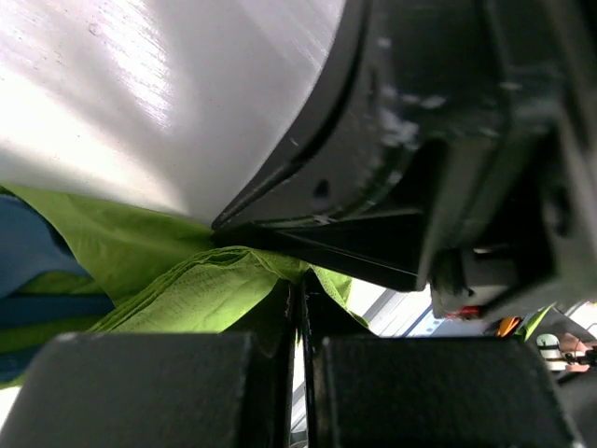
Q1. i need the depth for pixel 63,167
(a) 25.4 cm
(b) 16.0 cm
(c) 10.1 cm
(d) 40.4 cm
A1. c

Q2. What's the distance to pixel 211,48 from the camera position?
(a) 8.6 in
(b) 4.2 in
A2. b

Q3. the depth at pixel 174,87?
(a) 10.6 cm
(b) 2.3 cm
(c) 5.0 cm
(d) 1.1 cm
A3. a

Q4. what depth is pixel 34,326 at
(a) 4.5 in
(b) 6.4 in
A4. a

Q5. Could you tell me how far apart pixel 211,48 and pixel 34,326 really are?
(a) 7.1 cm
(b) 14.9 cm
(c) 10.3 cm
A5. c

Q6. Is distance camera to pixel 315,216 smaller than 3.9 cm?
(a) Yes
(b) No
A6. b

